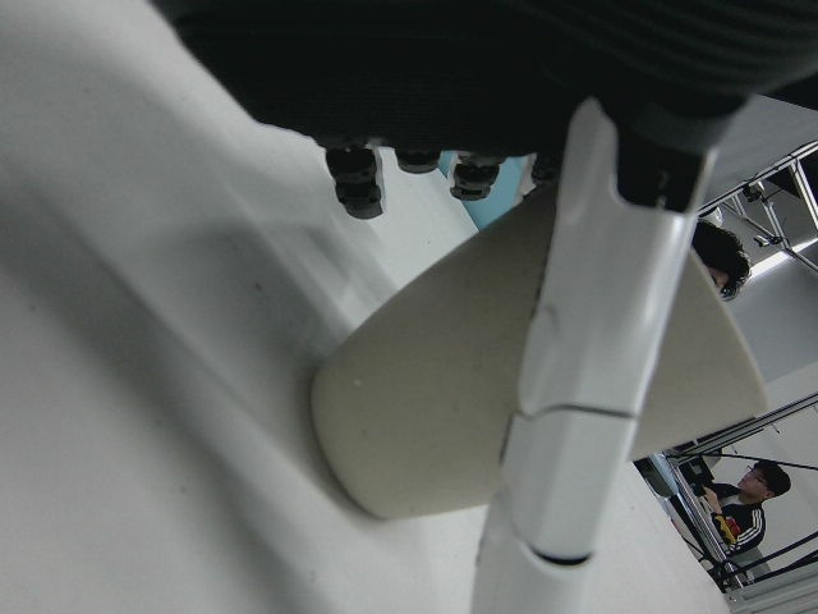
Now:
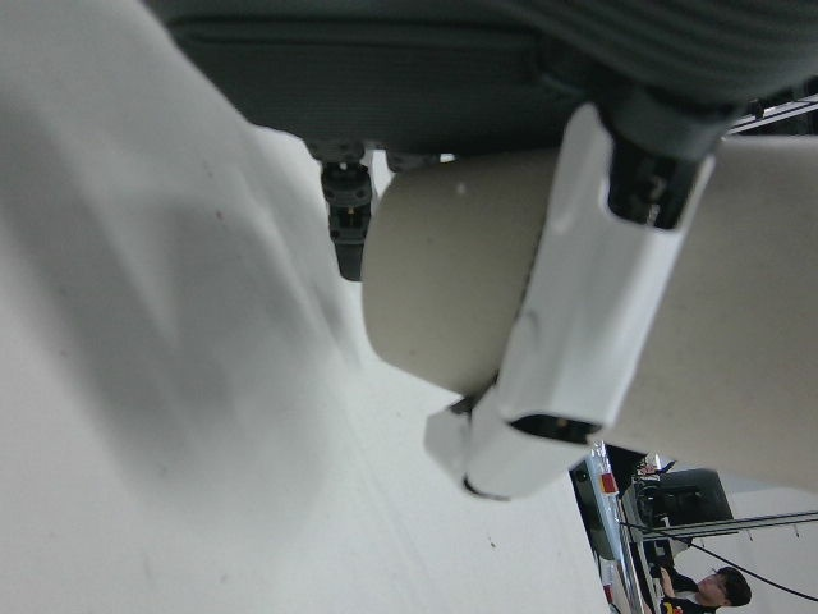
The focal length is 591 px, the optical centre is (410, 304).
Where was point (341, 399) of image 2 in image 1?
hidden
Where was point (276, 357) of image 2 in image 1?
hidden
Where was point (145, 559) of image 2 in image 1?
out of view
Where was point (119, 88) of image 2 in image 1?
[130, 185]
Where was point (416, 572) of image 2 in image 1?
hidden
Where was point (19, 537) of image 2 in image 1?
out of view
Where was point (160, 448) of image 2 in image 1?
[297, 546]
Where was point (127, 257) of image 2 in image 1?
[199, 359]
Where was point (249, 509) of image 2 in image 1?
[390, 576]
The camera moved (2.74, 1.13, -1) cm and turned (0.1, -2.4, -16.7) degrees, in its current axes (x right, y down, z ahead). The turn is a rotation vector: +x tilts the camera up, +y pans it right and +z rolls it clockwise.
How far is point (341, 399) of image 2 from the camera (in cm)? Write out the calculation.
Same point in image 1: hidden, so can't triangulate
Estimated depth ≈ 24.2 cm
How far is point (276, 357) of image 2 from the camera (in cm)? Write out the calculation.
Same point in image 1: hidden, so can't triangulate
Estimated depth ≈ 20.6 cm
